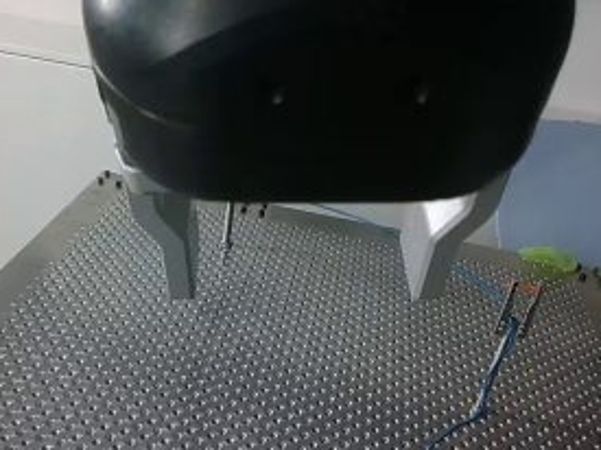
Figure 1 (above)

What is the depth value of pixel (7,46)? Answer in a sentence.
Its depth is about 1.522 metres.

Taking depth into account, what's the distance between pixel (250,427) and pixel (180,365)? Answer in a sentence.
It comes to 0.113 metres.

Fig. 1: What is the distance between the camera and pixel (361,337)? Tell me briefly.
About 0.815 metres from the camera.

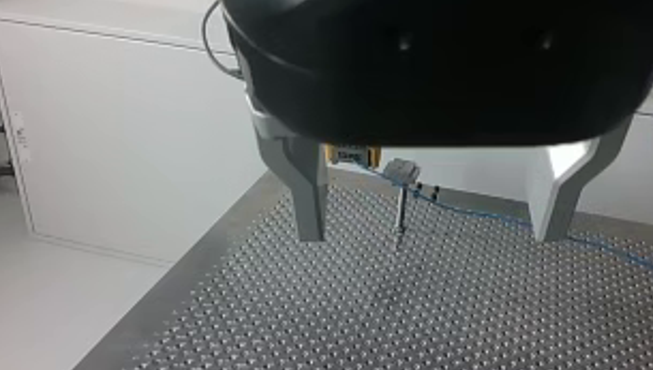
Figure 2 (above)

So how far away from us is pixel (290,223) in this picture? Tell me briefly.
Maybe 0.948 metres.

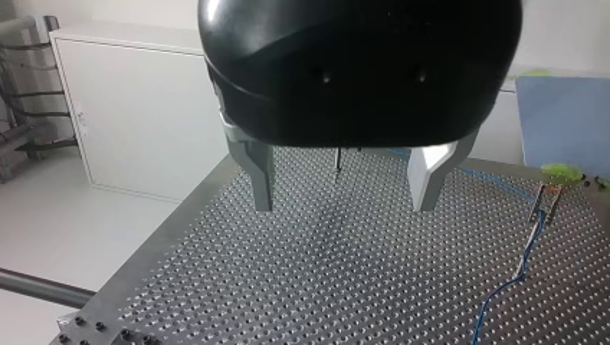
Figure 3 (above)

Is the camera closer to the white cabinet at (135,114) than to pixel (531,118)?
No.

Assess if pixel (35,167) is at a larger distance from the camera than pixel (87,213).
Yes.

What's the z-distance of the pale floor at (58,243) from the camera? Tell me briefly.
1.754 metres from the camera.

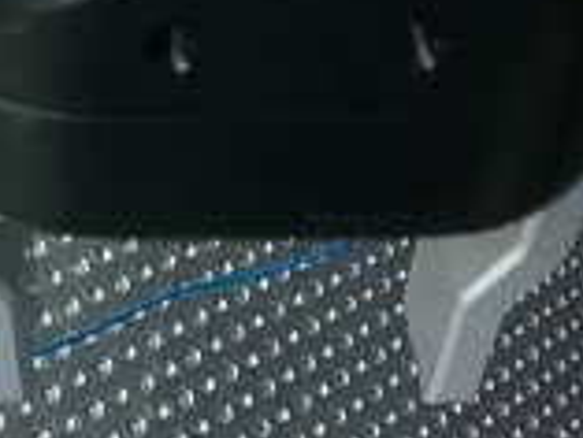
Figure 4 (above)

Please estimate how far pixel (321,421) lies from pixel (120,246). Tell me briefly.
Somewhere around 0.121 metres.

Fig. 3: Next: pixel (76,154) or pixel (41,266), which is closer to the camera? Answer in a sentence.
Pixel (41,266) is nearer.

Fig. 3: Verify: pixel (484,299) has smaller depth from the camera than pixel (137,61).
Yes.

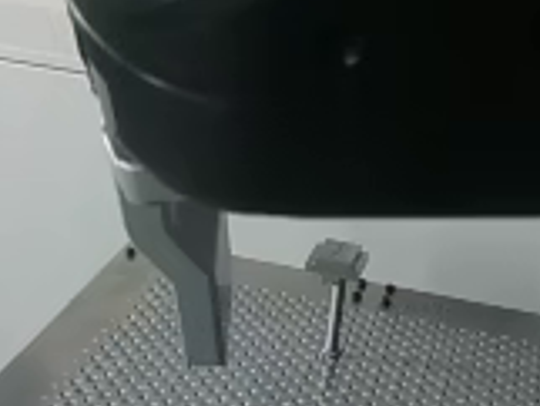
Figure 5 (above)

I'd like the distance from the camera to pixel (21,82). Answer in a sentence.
I'd say 1.588 metres.

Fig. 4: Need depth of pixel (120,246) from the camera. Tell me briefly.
About 0.485 metres.

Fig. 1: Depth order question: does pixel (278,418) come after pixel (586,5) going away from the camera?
No.

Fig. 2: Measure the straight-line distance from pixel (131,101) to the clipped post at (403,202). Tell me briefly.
roughly 1.066 metres

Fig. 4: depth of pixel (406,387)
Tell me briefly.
Somewhere near 0.551 metres.

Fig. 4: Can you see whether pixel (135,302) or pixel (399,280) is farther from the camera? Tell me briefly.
Pixel (399,280).

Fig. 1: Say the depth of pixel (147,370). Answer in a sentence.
I'd estimate 0.697 metres.

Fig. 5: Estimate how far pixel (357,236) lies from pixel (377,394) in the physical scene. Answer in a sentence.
I get 0.690 metres.

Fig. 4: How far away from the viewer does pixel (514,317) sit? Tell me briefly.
Approximately 0.620 metres.

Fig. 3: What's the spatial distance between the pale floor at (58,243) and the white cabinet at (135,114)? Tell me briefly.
Roughly 0.602 metres in a straight line.

